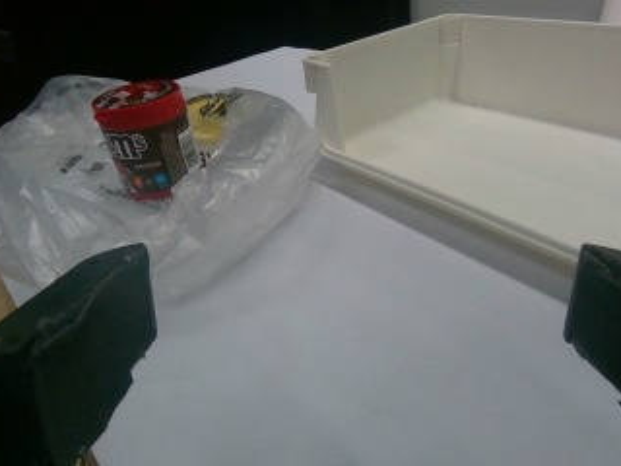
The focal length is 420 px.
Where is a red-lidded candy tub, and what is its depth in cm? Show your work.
Pixel: (144, 136)
Edge pixels: (112, 154), (188, 125)
Size in pixels = √((188 - 112)² + (154 - 125)²) = 81 px
Physical size ≈ 5.9 cm
Distance from the camera = focal length · physical size / size in pixels = 420 · 5.9 / 81 = 30.6 cm
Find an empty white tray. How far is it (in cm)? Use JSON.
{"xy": [455, 208], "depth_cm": 24.0}
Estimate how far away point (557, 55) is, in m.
0.35
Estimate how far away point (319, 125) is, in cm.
31.6
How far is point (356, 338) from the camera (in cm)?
20.4
